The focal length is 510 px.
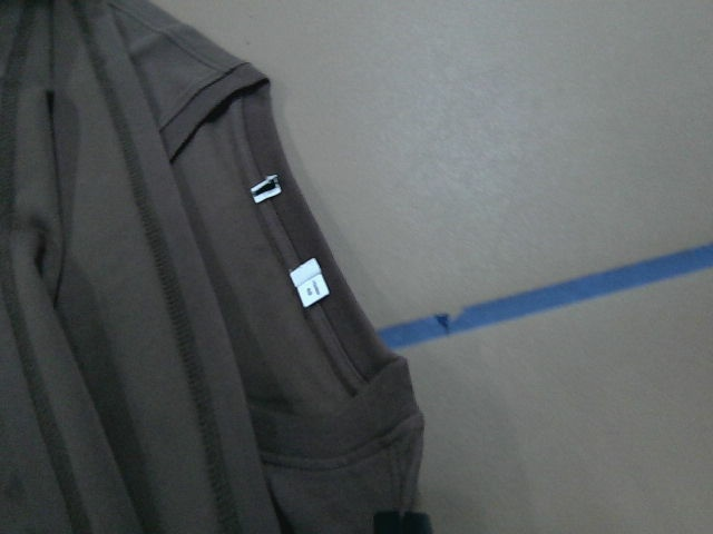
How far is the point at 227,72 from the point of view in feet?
0.895

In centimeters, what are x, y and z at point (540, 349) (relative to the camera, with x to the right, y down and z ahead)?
(7.2, 3.3, 20.3)

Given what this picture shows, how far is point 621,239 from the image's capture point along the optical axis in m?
0.217

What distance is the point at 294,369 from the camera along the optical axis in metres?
0.208

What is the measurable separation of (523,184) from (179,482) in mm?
188

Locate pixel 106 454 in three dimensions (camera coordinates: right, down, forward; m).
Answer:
(-0.095, 0.072, 0.195)

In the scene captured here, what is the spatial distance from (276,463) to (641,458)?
132mm

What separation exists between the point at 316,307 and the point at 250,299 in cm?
3.1

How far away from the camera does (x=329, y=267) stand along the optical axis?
8.75 inches

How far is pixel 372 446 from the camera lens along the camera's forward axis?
0.186 metres

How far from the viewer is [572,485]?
0.599 ft

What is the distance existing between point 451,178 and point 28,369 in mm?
197

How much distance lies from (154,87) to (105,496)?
0.201 metres

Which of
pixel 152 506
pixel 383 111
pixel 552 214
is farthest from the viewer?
pixel 383 111

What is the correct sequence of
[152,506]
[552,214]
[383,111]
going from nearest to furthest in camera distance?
1. [152,506]
2. [552,214]
3. [383,111]

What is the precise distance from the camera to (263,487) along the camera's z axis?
7.40 inches

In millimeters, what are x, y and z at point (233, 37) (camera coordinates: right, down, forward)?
(-71, -130, 293)

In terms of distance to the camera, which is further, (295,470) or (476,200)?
(476,200)

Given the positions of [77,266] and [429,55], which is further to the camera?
[429,55]

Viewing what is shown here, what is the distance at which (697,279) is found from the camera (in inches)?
8.13

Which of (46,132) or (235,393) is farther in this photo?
(46,132)

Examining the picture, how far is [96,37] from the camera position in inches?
11.38

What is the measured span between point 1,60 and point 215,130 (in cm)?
14.3
